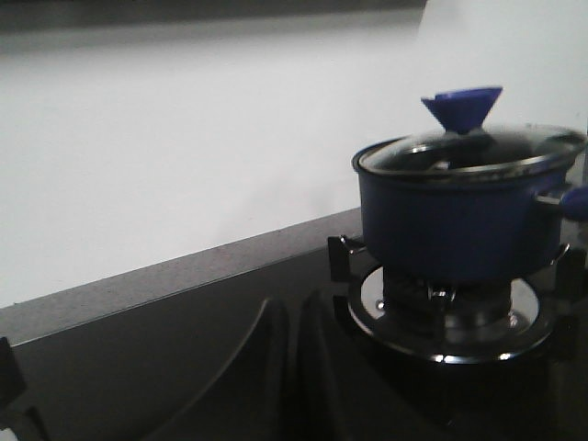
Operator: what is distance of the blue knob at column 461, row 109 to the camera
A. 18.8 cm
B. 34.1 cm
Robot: B
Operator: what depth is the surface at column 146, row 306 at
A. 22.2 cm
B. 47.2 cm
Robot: B
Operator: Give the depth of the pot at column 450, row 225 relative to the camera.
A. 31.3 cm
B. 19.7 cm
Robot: A
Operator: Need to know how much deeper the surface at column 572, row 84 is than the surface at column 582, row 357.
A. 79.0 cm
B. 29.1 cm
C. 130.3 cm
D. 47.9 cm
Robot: D
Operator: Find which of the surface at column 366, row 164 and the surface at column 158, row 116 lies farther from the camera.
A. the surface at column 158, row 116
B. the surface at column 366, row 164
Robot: A
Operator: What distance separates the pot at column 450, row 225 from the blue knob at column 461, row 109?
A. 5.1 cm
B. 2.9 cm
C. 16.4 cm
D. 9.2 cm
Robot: D
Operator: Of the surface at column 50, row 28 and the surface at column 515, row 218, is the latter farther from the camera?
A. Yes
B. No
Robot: B
